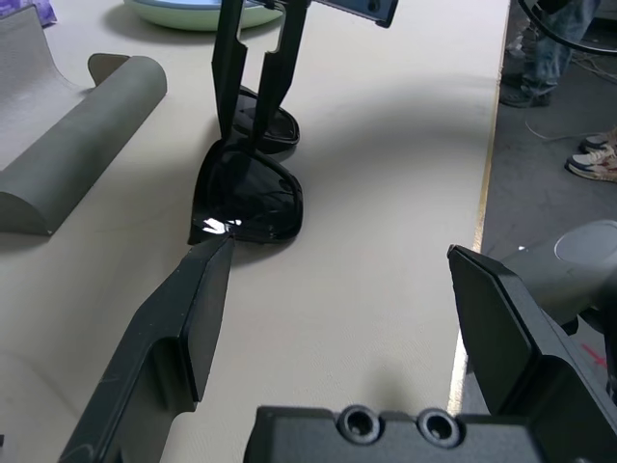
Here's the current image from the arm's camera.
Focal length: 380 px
<question>Which of these two is further from the camera: the spot at (141,17), the spot at (547,221)?</question>
<answer>The spot at (547,221)</answer>
<question>I'm trying to figure out if the spot at (343,146) or the spot at (496,283) is closer to the camera. Which?</question>
<answer>The spot at (496,283)</answer>
<question>Range to the spot at (416,305)?</question>
<answer>16.6 cm</answer>
<question>How far away does the spot at (300,447) sit from the point where this was shot?</question>
<answer>5.6 cm</answer>
<question>Length of the straight line joining the spot at (416,305) and the spot at (343,146)?</question>
<answer>12.5 cm</answer>
<question>Could you check if the spot at (525,77) is closer to the camera than 80 cm?</question>
<answer>No</answer>
